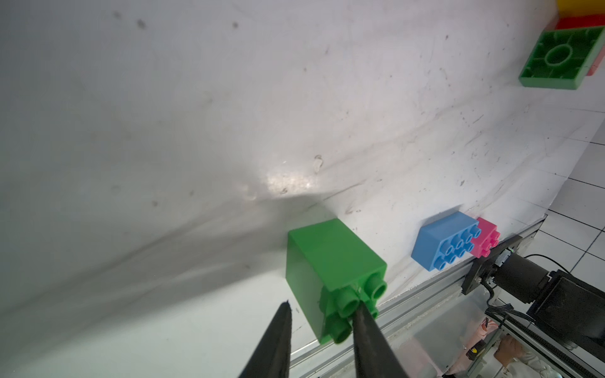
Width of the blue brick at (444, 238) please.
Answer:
1.4 inches
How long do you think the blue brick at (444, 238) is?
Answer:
2.7 inches
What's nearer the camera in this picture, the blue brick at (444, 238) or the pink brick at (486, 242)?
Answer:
The blue brick
